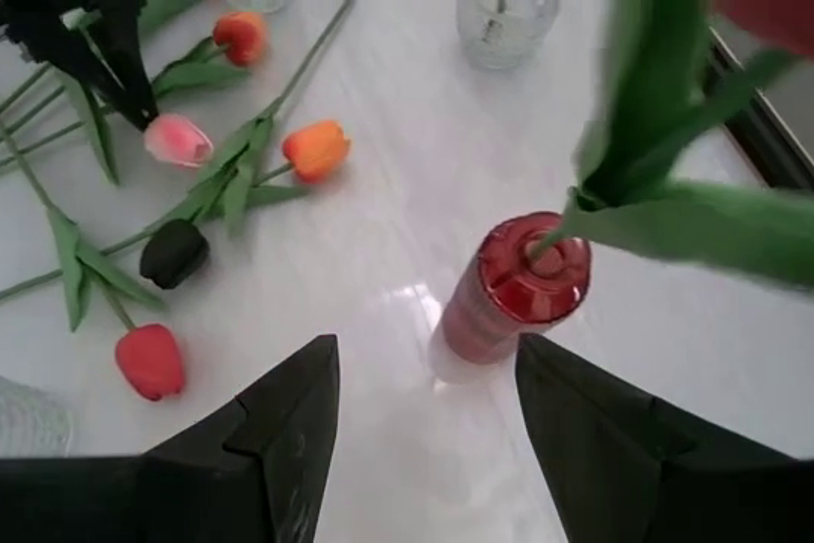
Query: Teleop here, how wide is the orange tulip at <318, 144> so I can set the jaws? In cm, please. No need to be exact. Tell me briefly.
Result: roughly 4 cm
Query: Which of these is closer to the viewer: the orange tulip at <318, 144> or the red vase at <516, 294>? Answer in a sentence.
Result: The red vase is in front.
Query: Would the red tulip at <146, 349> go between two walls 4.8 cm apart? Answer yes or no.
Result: yes
